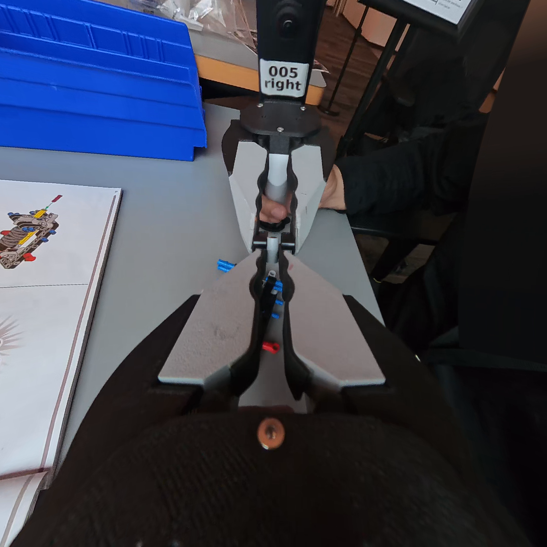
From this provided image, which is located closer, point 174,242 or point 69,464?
point 69,464

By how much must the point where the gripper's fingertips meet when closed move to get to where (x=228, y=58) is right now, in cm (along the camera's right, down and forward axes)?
(-8.0, -36.7, 25.6)

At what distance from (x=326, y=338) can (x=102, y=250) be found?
0.241 m

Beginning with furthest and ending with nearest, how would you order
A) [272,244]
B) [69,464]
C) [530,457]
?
[530,457], [272,244], [69,464]

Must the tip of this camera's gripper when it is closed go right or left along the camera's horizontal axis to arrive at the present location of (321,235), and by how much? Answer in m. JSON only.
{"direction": "right", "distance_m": 0.067}

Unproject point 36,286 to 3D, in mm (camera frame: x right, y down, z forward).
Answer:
(-200, 11, 194)

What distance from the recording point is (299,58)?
0.179 meters

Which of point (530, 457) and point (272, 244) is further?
point (530, 457)

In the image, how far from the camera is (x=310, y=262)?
285 mm

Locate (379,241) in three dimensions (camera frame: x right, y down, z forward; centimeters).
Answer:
(63.6, -19.3, 138.0)

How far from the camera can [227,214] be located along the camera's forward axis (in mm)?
297

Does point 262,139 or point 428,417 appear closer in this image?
point 428,417

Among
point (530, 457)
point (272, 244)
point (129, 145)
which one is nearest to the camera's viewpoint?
point (272, 244)

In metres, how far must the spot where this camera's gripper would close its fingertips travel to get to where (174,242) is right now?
0.151

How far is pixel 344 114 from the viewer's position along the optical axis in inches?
96.26

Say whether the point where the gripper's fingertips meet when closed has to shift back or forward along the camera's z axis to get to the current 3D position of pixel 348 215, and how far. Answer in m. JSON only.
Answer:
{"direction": "forward", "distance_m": 0.223}

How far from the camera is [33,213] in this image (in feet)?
0.756

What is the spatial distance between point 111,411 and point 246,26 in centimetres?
66.3

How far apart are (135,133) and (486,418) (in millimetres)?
476

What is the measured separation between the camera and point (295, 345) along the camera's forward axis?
7.4 cm

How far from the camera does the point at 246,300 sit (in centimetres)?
9.2

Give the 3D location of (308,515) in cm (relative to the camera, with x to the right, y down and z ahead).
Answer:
(0.6, 4.2, 4.0)

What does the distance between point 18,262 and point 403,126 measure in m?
1.171

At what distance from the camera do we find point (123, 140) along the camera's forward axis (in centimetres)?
29.2

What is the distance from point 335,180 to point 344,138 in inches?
20.74

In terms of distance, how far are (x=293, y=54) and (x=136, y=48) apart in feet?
1.145

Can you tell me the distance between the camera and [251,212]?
153 mm
